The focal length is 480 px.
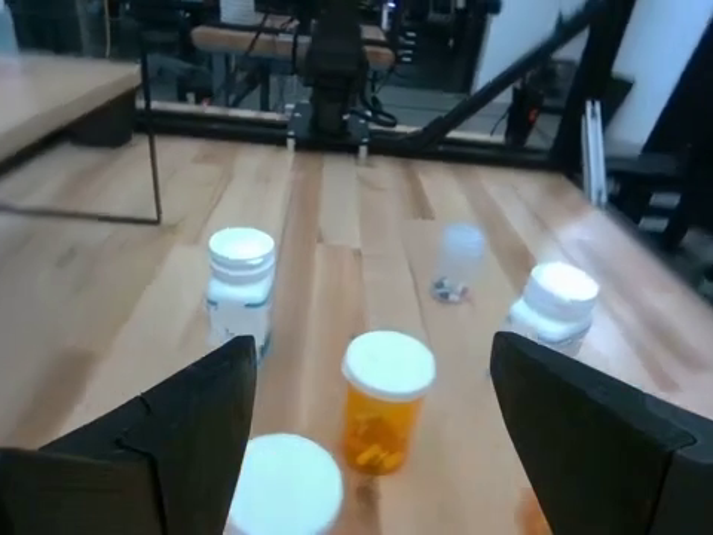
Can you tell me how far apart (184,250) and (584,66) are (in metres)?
0.60

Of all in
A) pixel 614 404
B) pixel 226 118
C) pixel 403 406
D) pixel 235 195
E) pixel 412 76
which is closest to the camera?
pixel 614 404

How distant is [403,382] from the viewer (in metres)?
0.23

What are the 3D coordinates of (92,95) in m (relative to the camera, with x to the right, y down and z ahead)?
(-0.178, -0.116, 0.313)

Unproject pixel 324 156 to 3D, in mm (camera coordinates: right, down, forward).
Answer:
(-47, -159, 694)

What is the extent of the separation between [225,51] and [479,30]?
185.9cm

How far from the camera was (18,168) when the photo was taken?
536 millimetres

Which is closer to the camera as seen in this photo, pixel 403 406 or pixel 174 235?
pixel 403 406

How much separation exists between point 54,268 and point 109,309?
0.08m

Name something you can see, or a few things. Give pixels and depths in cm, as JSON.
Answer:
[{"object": "orange bottle", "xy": [383, 399], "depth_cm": 22.2}]

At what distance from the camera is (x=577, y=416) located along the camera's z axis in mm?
76

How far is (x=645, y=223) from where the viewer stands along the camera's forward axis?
31.16 inches

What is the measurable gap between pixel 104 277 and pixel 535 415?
375 millimetres

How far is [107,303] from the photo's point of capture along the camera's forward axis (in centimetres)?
34.8

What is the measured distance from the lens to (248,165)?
0.62 m

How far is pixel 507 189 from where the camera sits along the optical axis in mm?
664

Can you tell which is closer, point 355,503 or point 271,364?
point 355,503

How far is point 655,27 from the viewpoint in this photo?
3.09m
